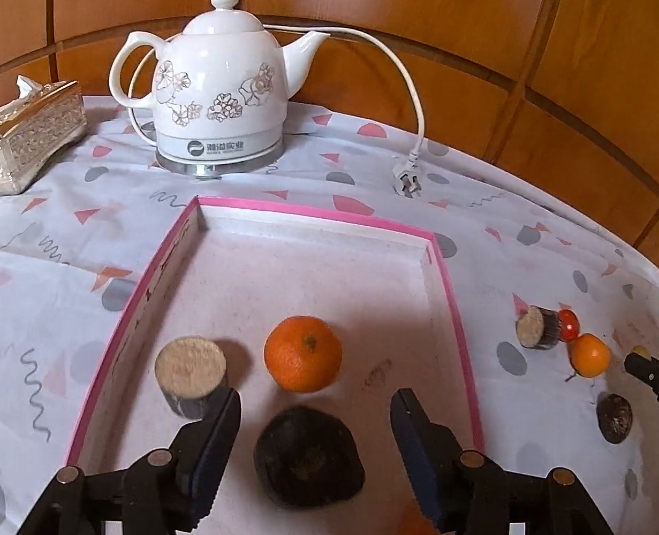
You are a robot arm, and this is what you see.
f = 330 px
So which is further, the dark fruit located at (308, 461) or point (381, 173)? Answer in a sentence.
Point (381, 173) is deeper.

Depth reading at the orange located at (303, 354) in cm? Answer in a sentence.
It's roughly 15 centimetres from the lens.

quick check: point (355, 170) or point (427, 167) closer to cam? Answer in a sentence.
The closer one is point (355, 170).

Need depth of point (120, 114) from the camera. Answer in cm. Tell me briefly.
40 centimetres or so.

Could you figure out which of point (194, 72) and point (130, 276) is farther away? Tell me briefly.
Point (194, 72).

